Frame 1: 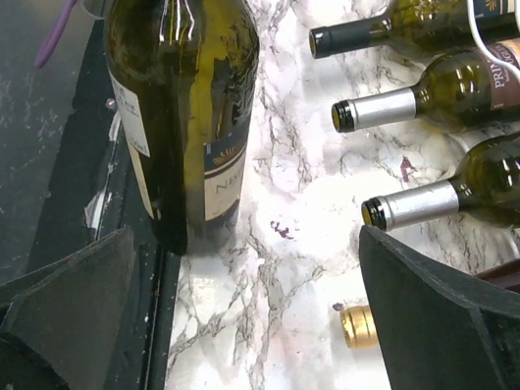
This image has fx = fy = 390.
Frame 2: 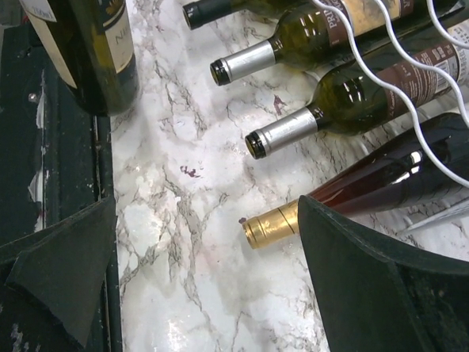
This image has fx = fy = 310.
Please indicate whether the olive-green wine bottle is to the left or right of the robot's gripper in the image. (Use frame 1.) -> left
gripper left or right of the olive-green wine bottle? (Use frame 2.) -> left
